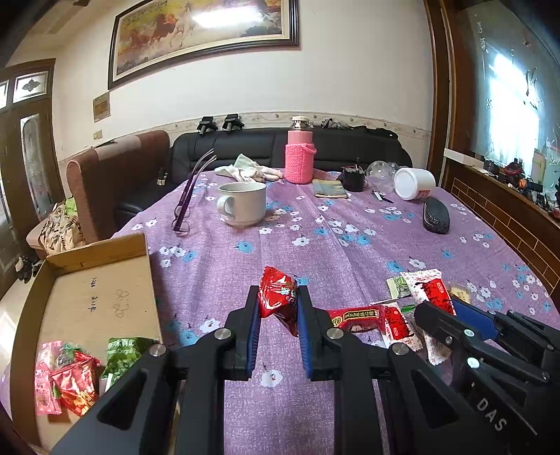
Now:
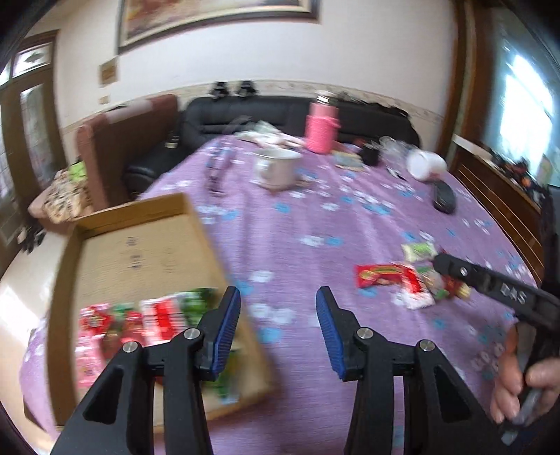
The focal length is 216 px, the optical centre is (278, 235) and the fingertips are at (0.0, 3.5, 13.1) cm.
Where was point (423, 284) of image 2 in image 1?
[409, 326]
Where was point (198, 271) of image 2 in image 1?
[141, 318]
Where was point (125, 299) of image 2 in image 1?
[76, 339]
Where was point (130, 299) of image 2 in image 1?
[80, 340]
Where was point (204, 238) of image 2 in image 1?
[153, 283]
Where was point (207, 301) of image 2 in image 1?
[139, 350]
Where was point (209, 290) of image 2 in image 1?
[145, 339]
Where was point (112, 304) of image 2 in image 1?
[65, 343]
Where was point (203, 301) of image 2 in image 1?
[136, 350]
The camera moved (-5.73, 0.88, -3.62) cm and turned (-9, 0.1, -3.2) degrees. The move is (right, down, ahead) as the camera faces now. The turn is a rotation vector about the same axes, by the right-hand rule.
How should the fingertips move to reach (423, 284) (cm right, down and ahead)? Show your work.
In image 1: (409, 326)
Lens distortion: too large to triangulate
Depth by eye ≈ 22.7 cm
Right of the camera ≈ 18.7 cm
Down from the camera ≈ 6.4 cm
Offset = (right, down, depth) - fingertips = (18.7, 6.4, 22.7) - (0.0, 3.5, 13.1) = (18.7, 2.9, 9.6) cm
Between the fingers? no
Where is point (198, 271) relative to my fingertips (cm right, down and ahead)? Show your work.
In image 1: (141, 318)
Lens distortion: too large to triangulate
Depth by eye ≈ 24.1 cm
Right of the camera ≈ -9.5 cm
Down from the camera ≈ 4.3 cm
Offset = (right, down, depth) - fingertips = (-9.5, 4.3, 24.1) - (0.0, 3.5, 13.1) = (-9.5, 0.8, 11.0) cm
Between the fingers? no
